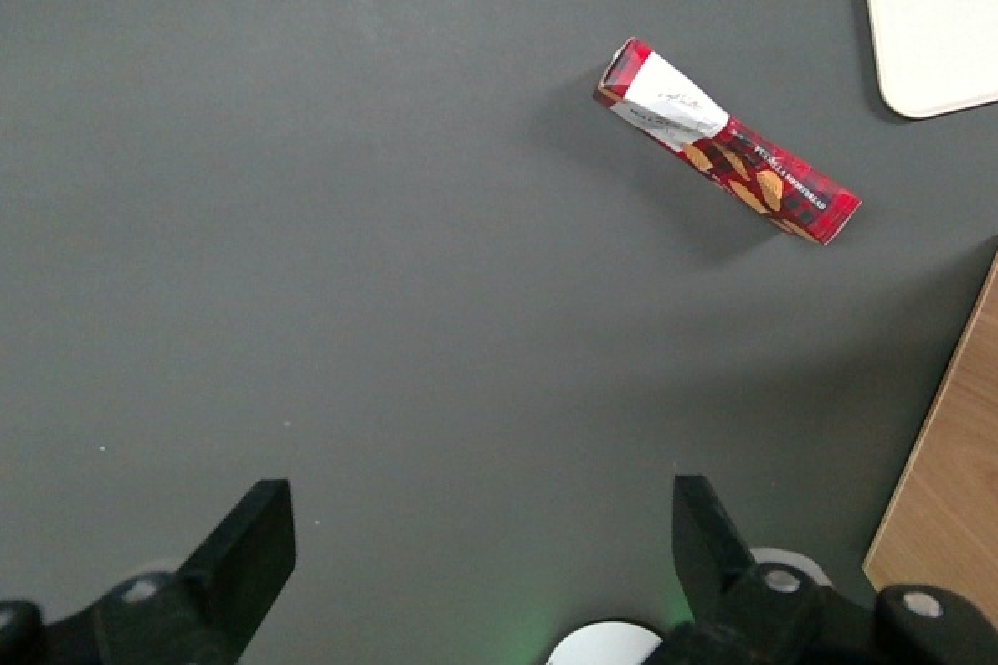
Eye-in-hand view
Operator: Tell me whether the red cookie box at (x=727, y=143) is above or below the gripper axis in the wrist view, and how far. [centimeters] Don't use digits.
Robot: Up by ten centimetres
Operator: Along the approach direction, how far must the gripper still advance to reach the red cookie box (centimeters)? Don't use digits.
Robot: Thirty-six centimetres
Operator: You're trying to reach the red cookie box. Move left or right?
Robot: Right
